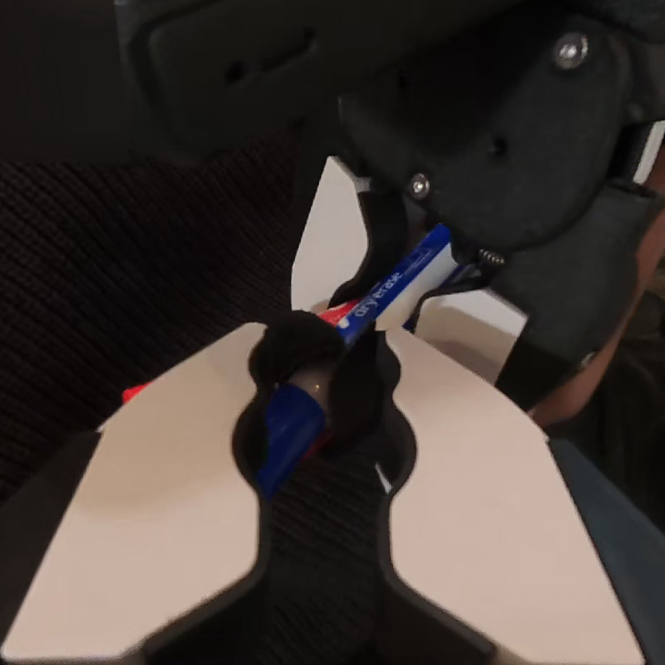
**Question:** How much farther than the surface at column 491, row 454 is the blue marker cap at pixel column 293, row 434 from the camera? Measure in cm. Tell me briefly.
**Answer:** by 3.8 cm

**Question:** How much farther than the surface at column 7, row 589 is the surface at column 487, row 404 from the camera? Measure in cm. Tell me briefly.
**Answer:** by 3.5 cm

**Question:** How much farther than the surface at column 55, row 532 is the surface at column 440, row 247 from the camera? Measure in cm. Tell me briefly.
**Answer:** by 9.4 cm

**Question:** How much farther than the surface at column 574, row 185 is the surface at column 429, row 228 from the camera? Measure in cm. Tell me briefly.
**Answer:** by 6.7 cm

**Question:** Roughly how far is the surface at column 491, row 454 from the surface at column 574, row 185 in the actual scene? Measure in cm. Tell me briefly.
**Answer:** Looks like 5.7 cm.

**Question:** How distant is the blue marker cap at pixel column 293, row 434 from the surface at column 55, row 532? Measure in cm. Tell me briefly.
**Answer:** Around 6.0 cm, point to point.

